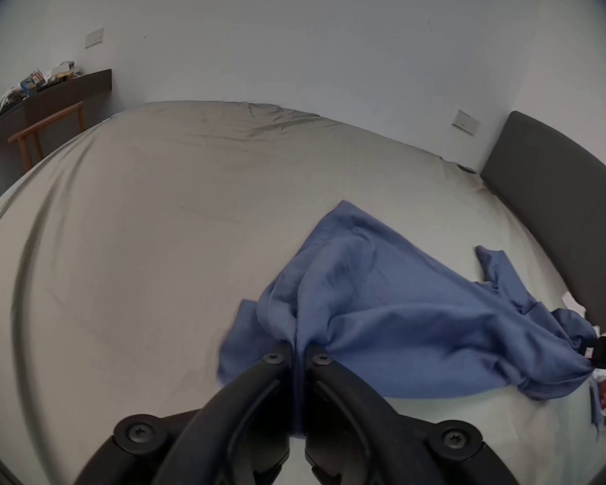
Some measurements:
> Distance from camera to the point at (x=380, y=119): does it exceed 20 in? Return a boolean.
True
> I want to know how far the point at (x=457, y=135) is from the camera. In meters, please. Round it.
0.94 m
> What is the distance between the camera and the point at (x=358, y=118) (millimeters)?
948 mm
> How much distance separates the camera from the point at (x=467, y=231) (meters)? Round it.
0.45 m
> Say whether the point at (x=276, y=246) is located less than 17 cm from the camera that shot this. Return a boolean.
False
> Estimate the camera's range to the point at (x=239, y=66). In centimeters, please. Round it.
79 cm
